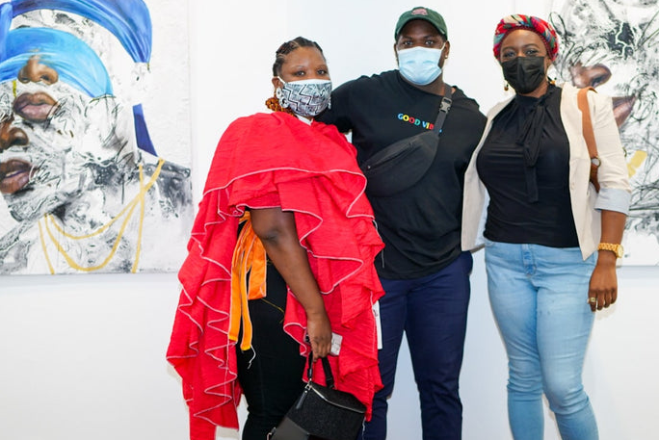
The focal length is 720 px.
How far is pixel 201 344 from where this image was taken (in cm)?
228

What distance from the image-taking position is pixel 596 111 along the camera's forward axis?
235 cm

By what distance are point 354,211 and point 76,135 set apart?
127cm

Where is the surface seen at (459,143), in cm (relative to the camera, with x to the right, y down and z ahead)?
(44, -26, 243)

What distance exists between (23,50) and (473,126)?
1.75 metres

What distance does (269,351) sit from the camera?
2187mm

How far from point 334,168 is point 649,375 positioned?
1564mm

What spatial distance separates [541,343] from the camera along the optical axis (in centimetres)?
235

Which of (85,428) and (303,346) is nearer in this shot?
(303,346)

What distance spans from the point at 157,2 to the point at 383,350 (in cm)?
158

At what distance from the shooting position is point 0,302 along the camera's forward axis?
2.92m

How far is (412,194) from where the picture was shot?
7.83ft

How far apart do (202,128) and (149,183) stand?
0.30 meters

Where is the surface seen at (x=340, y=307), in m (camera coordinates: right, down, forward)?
(0.03, 0.27, 2.16)

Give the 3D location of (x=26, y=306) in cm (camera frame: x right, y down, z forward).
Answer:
(-121, 35, 291)

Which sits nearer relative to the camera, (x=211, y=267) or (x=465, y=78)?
(x=211, y=267)

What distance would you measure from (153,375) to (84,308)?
0.39 m

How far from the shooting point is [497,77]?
2.79 meters

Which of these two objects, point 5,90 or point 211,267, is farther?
point 5,90

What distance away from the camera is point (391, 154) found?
2366mm

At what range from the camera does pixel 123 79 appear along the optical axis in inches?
112
